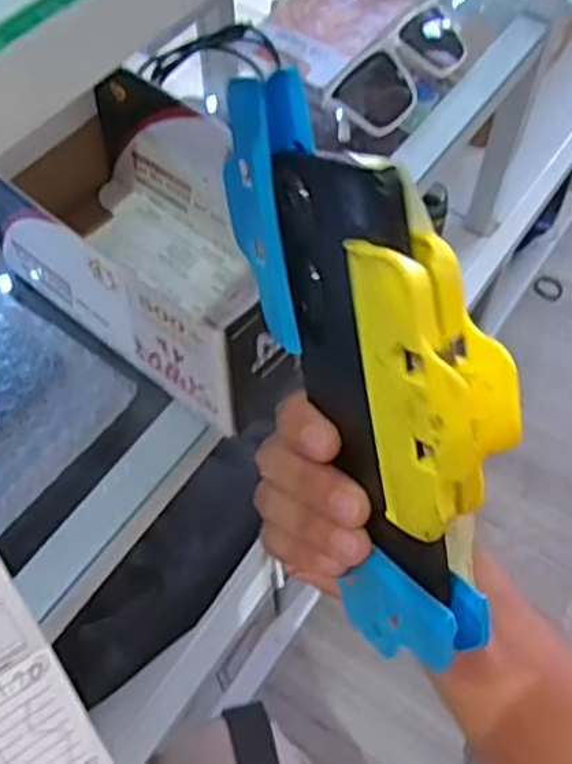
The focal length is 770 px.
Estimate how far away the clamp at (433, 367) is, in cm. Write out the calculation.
Endpoints: (421, 233), (465, 516)
Actual size ≈ 8.7 cm
Size in pixels = √((465 − 421)² + (516 − 233)²) = 286 px
Distance from the camera = focal length × actual size ÷ size in pixels = 770 × 8.7 ÷ 286 = 23.4 cm
